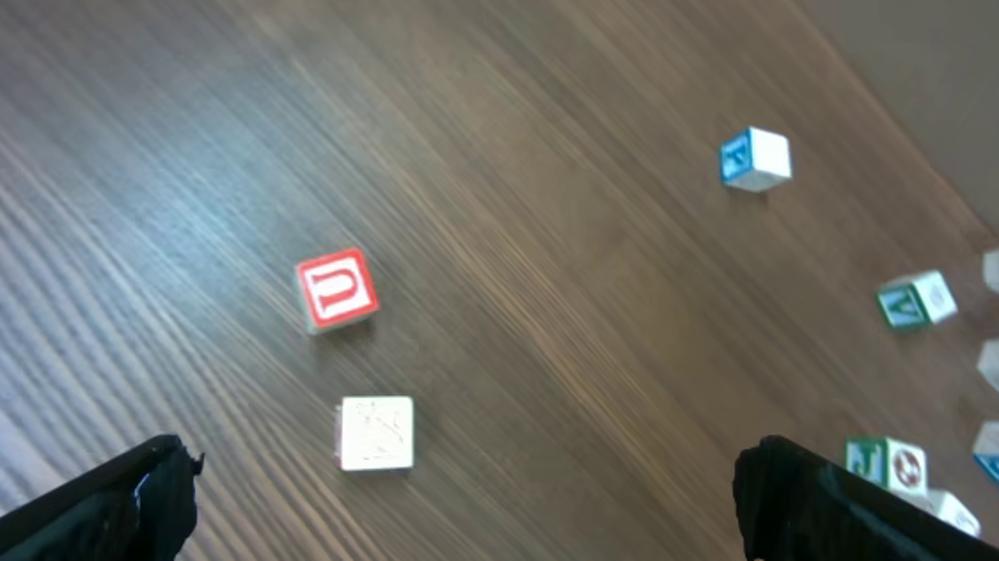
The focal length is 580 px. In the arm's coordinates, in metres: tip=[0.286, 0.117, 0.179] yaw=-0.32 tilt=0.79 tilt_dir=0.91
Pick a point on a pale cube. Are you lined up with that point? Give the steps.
Pale cube: at (756, 153)
Going straight down, the gripper lands at: (351, 443)
Gap right in the picture ≈ 0.244 m
Gap up in the picture ≈ 0.177 m
Picture right, in the arm's axes = (cos(yaw), sin(yaw)) = (cos(-0.32), sin(-0.32)) = (0.949, -0.315)
Picture up, in the arm's axes = (-sin(yaw), cos(yaw)) = (0.315, 0.949)
Move = gap right × picture right + gap up × picture up = 0.244 × (0.949, -0.315) + 0.177 × (0.315, 0.949) = (0.287, 0.091) m
Goal = tip + move = (0.286, 0.117) + (0.287, 0.091) = (0.573, 0.208) m
Length of the move = √(0.287² + 0.091²) = 0.301 m
Lined up (within 0.02 m)? 0.301 ≥ 0.02, so no
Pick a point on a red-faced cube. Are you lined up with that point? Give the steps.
Red-faced cube: at (336, 281)
Going straight down, the gripper lands at: (351, 443)
Gap right in the picture ≈ -0.012 m
Gap up in the picture ≈ 0.070 m
Picture right, in the arm's axes = (cos(yaw), sin(yaw)) = (cos(-0.32), sin(-0.32)) = (0.949, -0.315)
Picture up, in the arm's axes = (-sin(yaw), cos(yaw)) = (0.315, 0.949)
Move = gap right × picture right + gap up × picture up = -0.012 × (0.949, -0.315) + 0.070 × (0.315, 0.949) = (0.011, 0.070) m
Goal = tip + move = (0.286, 0.117) + (0.011, 0.070) = (0.297, 0.187) m
Length of the move = √(0.011² + 0.070²) = 0.071 m
Lined up (within 0.02 m)? 0.071 ≥ 0.02, so no
